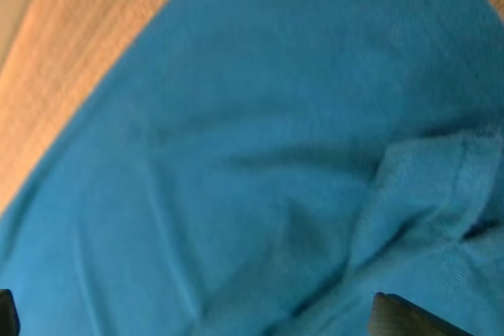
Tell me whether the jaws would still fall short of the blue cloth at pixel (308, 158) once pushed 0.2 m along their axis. no
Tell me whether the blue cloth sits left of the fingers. no
